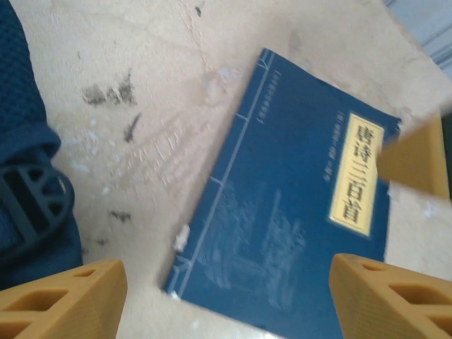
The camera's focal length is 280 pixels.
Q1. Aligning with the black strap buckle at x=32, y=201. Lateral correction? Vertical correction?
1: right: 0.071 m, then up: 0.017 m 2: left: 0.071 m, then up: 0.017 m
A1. 2: left: 0.071 m, then up: 0.017 m

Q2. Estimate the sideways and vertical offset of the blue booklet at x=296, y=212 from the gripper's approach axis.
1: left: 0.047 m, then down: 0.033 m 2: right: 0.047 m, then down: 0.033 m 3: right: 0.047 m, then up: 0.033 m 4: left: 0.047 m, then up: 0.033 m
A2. 2: right: 0.047 m, then down: 0.033 m

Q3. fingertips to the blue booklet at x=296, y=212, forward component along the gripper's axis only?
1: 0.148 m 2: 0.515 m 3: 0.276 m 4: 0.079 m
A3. 4: 0.079 m

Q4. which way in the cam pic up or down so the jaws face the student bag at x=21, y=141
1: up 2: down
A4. 1: up

